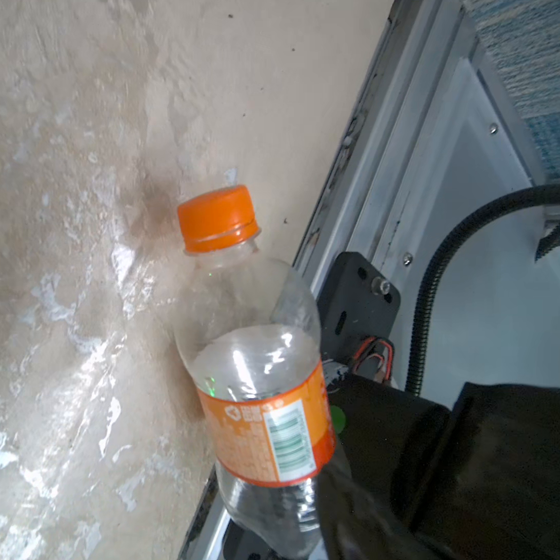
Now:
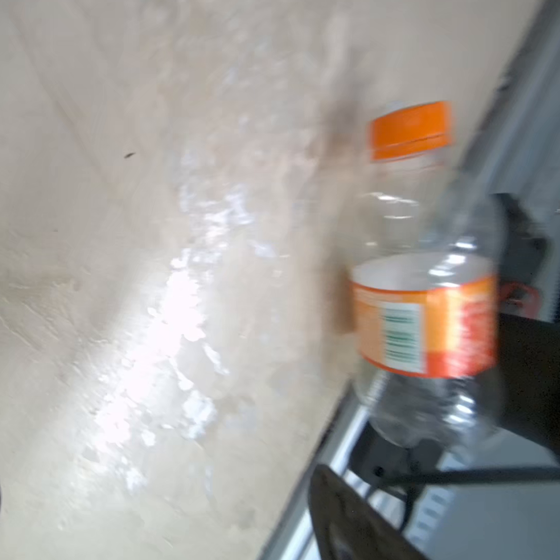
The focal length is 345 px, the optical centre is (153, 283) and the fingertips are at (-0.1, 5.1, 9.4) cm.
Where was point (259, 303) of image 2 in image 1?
[90, 406]
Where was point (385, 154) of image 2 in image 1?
[197, 248]
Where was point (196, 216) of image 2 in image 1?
out of view
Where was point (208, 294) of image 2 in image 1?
[19, 407]
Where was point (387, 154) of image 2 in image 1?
[199, 248]
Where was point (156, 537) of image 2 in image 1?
out of view
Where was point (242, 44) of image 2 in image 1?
[34, 114]
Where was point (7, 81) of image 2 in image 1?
out of view
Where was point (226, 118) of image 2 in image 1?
[21, 200]
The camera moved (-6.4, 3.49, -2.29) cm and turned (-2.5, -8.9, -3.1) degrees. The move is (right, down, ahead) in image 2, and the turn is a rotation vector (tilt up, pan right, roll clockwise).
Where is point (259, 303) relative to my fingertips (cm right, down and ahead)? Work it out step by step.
In image 1: (90, 406)
Lens distortion: small
Corrected for the turn = (90, 406) rotated by (2.5, 8.9, 3.1) degrees = (139, 385)
Shift in x = 139 − 259 = -120 px
Pixels from centre = 139 − 153 = -14 px
Depth = (focal length × move right − pixels from centre × move ahead) / shift = (345 × (-6.4) − (-14) × (-2.29)) / (-120) = (-2208 − 32.06) / (-120) = -2240.06 / (-120) = 18.7 cm
Right of the camera = (x − centre x) × depth / focal length = (259 − 153) × 18.7 / 345 = 5.7 cm
Down from the camera = (y − centre y) × depth / focal length = (303 − 283) × 18.7 / 345 = 1.1 cm
From the fingertips = (right, down, depth) − fingertips = (5.7, 1.1, 18.7) − (-0.1, 5.1, 9.4) = (5.8, -4.0, 9.3) cm
Between the fingers? no
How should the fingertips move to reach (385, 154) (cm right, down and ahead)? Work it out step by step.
In image 1: (197, 248)
Lens distortion: small
Corrected for the turn = (197, 248) rotated by (2.5, 8.9, 3.1) degrees = (256, 235)
Shift in x = 256 − 385 = -129 px
Pixels from centre = 256 − 153 = 103 px
Depth = (focal length × move right − pixels from centre × move ahead) / shift = (345 × (-6.4) − 103 × (-2.29)) / (-129) = (-2208 − (-235.87)) / (-129) = -1972.13 / (-129) = 15.3 cm
Right of the camera ≈ 10.3 cm
Down from the camera ≈ -5.4 cm
From the fingertips = (right, down, depth) − fingertips = (10.3, -5.4, 15.3) − (-0.1, 5.1, 9.4) = (10.4, -10.5, 5.9) cm
Between the fingers? no
